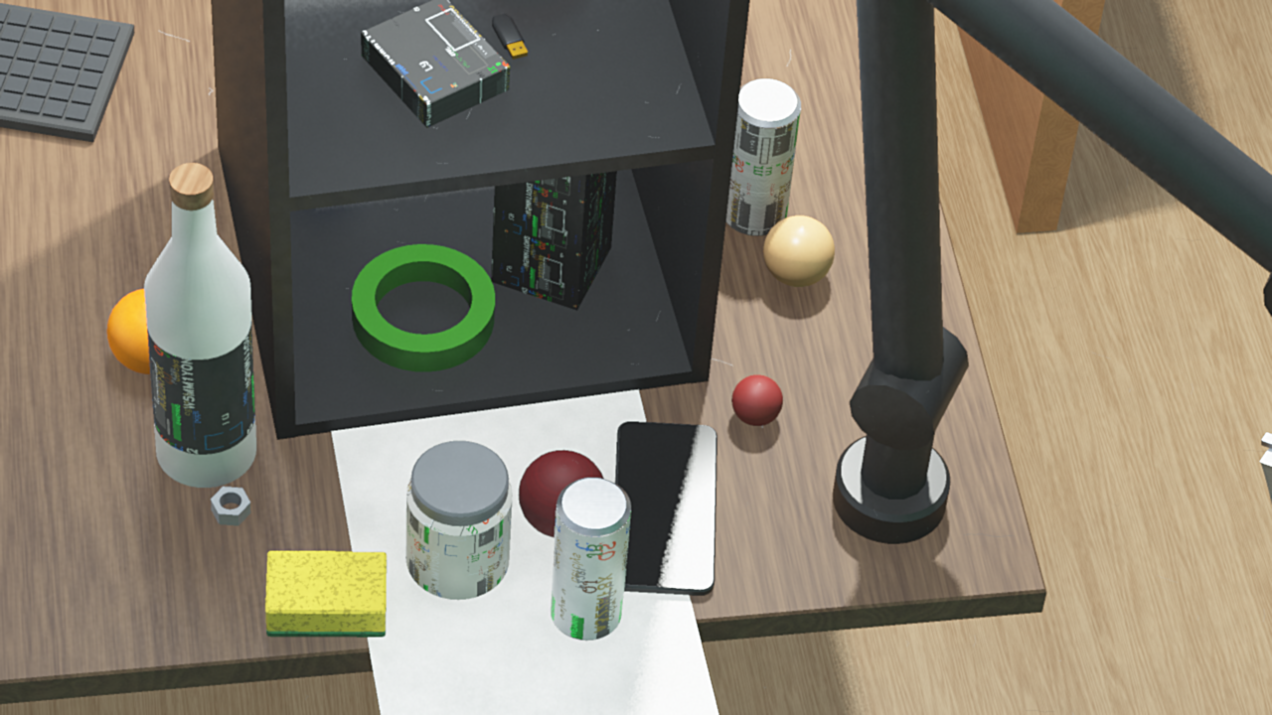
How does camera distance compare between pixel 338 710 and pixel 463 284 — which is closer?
pixel 463 284

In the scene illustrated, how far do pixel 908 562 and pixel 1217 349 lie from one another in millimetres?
1175

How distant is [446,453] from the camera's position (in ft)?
8.696

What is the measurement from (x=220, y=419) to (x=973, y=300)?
1.344 m

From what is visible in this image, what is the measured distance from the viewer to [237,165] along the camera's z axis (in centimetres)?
281.2

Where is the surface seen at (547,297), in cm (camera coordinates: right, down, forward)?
(-7.0, -4.7, 286.6)

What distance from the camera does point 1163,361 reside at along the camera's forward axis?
150.22 inches

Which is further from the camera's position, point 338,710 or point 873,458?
point 338,710

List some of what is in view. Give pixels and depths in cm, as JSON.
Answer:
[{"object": "box", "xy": [434, 62], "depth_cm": 264.0}, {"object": "can", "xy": [589, 558], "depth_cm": 259.6}]

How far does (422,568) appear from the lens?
8.769 feet

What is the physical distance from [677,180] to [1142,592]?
1.023m

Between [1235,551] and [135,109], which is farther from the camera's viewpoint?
[1235,551]

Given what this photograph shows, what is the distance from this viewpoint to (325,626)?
2.654m

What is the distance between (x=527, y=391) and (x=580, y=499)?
23.4 cm

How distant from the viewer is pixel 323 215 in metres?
2.916

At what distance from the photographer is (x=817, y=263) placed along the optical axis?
2.877m

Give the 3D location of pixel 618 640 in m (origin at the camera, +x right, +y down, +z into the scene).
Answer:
(-0.013, 0.208, 2.679)

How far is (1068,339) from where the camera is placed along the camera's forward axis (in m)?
3.829
